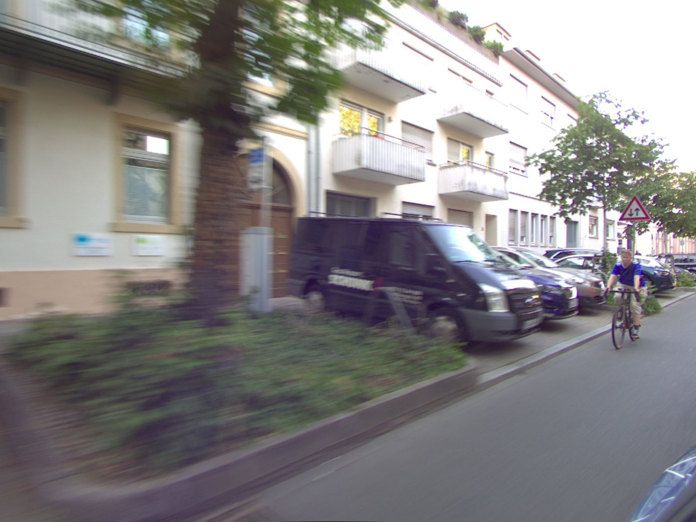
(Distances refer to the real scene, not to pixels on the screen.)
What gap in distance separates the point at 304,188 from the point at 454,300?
21.8ft

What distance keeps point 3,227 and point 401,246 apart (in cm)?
678

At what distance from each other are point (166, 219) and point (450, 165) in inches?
428

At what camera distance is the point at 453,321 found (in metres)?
6.44

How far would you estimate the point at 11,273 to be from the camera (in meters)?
7.17

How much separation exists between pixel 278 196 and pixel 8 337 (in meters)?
8.17

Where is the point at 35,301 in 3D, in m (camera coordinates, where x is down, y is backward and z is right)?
(0.69, -7.44, -5.52)

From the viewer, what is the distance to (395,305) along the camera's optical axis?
20.9 ft

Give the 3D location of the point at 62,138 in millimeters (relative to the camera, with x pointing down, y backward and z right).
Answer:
(-2150, -7709, -5232)

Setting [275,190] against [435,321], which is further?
[275,190]

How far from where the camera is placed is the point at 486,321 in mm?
6087

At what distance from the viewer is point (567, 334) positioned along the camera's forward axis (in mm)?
8003

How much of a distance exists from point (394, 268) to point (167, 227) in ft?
16.7

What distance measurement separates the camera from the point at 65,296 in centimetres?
772

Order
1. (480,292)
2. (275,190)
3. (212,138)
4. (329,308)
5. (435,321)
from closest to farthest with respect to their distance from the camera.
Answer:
(212,138) → (480,292) → (435,321) → (329,308) → (275,190)

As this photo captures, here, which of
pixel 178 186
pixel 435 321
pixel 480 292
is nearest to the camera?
pixel 480 292

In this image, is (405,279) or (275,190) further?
(275,190)

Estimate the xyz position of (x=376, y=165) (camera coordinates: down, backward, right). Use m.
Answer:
(-2.57, -12.17, 0.82)

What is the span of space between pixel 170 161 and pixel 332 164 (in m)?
4.81

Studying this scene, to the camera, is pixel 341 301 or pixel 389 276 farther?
pixel 341 301

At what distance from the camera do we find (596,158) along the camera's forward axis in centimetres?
1197

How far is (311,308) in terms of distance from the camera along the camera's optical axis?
726 centimetres

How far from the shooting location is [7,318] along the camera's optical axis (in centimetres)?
712
